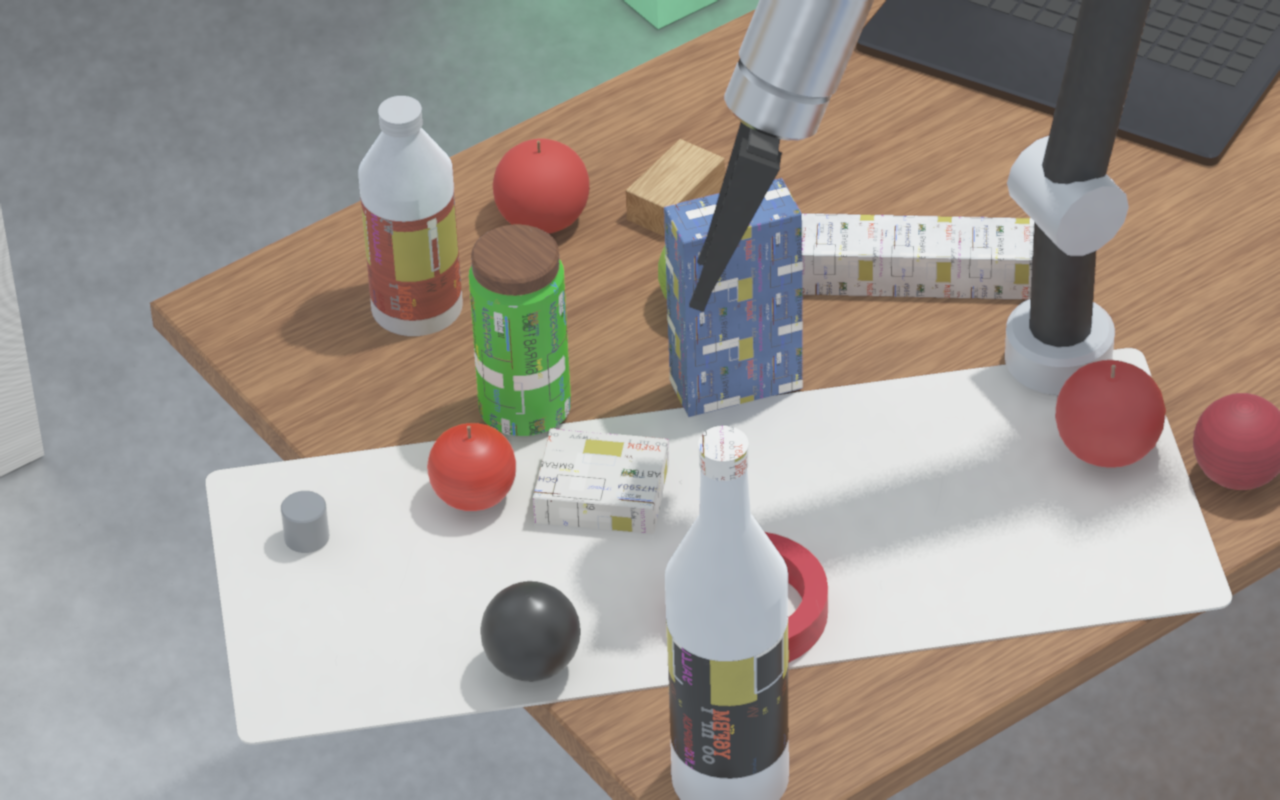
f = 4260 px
Prompt: Looking at this photo, what's the depth of the bottle near column 727, row 640 (feet)? A rough figure will do. Say it as you would aloud.
Response: Nine feet

Prompt: distance from camera to the ball near column 530, row 631 (feet)? A rough figure will do. Say it as you would aloud.
Response: Nine feet

Prompt: Range to point column 85, row 230 (feet)? A rough figure will do. Say it as you would aloud.
Response: Fourteen feet

Prompt: What's the spatial distance between point column 219, row 771 and the bottle near column 727, row 640 (feet)? A rough figure will do. Say it as you would aloud.
Response: Four feet

Prompt: Compute the depth of the jar near column 520, row 330 in camera coordinates. In feet, please. A rough figure will do. Say it as you would aloud.
Response: Ten feet

Prompt: Check: point column 219, row 771 nearer than 20 feet to camera? Write 1 for yes and 0 for no.
Response: 1

Prompt: Checking: how far is point column 533, row 676 from my camera right now (feet)? A rough figure will do. Say it as you would aloud.
Response: Nine feet

